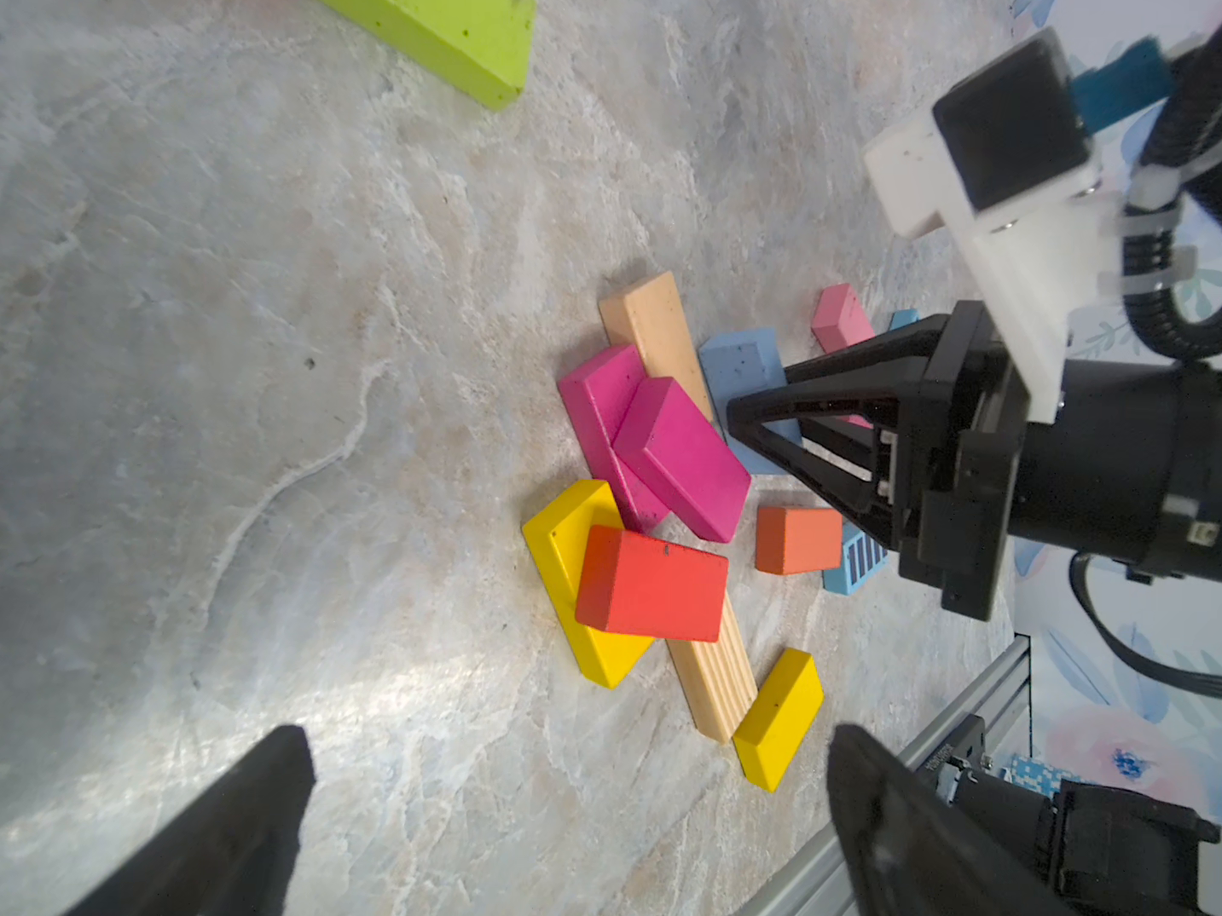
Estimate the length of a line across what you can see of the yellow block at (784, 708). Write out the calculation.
Actual size ≈ 6.2 cm
Edge pixels: (746, 777), (812, 659)
Apparent size = sqrt((812 - 746)^2 + (777 - 659)^2) = 135 px
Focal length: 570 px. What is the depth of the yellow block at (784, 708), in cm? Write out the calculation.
Depth = focal length * actual size / apparent size = 570 * 6.2 / 135 = 26.2 cm
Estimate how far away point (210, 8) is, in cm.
13.2
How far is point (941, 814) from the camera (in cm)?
7.1
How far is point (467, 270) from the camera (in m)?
0.176
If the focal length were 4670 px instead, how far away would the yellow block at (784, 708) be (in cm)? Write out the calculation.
Depth = focal length * actual size / apparent size = 4670 * 6.2 / 135 = 214.5 cm
